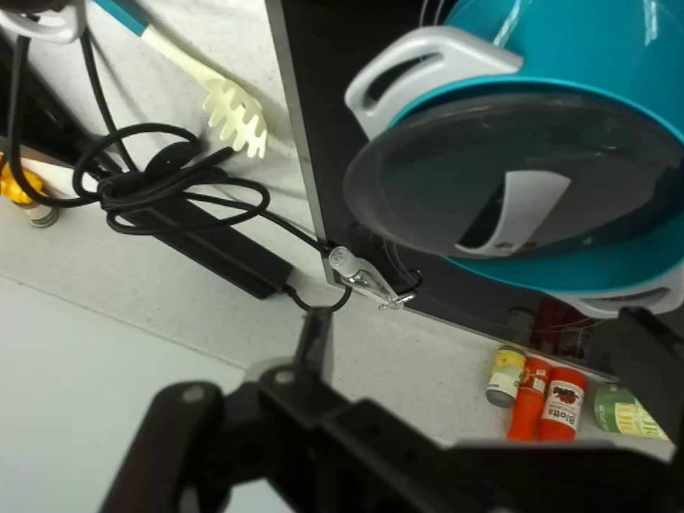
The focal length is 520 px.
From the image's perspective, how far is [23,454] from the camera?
545 mm

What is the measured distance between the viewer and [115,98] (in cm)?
40.2

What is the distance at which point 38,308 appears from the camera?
0.618 metres

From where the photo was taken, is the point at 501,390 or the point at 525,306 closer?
the point at 525,306

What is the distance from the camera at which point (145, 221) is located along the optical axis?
0.428 metres

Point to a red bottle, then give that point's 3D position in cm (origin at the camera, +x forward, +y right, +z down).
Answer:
(561,404), at (45.3, 19.5, 13.1)

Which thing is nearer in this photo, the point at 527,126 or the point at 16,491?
the point at 527,126

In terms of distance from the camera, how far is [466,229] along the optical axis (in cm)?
18.1

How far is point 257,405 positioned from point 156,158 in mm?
325

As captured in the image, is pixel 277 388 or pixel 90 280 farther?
pixel 90 280

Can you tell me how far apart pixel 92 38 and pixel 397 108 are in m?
0.276

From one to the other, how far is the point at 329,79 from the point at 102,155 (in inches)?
10.66

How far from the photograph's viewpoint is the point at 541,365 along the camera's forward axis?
1.573 ft

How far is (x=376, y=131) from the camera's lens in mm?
181

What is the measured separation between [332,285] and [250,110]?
23.8 centimetres

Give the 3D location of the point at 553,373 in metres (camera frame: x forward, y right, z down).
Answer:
(0.475, 0.196, 0.109)

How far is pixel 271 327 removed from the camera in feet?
1.845

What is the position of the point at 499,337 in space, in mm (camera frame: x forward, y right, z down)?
(477, 146, 75)
